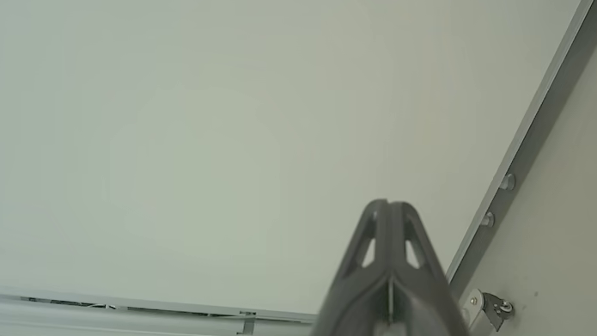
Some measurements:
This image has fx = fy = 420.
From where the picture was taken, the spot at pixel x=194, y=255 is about 0.847 m away.
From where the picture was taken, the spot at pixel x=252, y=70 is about 0.660 m away.
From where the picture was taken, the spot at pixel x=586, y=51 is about 0.656 m away.
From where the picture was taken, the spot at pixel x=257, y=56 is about 0.650 m away.
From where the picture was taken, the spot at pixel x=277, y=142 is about 0.723 m away.
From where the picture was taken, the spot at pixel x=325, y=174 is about 0.755 m away.
